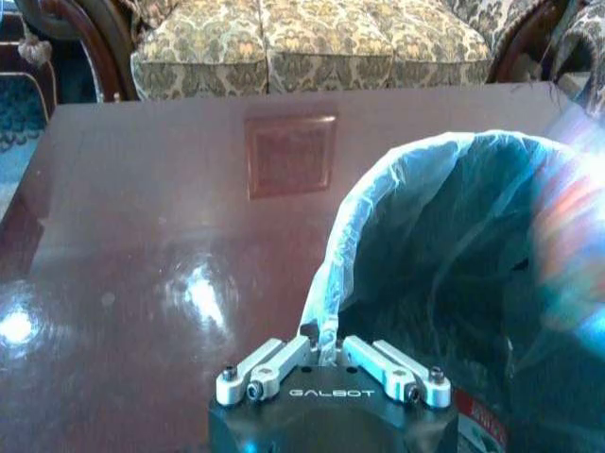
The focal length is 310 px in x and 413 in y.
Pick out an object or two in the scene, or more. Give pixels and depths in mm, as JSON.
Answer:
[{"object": "translucent liner", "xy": [378, 207], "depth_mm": 234}]

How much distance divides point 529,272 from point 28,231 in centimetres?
81.3

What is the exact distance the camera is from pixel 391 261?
0.292m

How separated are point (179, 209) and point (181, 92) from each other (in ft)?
2.272

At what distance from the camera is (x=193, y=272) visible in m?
0.571

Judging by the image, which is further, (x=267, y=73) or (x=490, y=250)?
(x=267, y=73)

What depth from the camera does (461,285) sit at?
32.5 centimetres

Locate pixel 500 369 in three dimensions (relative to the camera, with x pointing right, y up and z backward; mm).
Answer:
(200, -110, -317)

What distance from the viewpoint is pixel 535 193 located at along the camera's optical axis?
0.850ft

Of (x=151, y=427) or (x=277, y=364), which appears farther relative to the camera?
(x=151, y=427)

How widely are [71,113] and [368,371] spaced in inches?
38.80

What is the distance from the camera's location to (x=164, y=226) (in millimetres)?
628

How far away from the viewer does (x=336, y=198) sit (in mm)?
710

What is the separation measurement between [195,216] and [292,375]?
1.780ft

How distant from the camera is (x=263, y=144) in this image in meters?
0.807

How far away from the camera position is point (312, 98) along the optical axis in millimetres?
957

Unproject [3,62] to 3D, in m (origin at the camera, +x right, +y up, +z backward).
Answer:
(-1.173, 0.478, -1.178)

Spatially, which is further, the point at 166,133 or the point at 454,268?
the point at 166,133
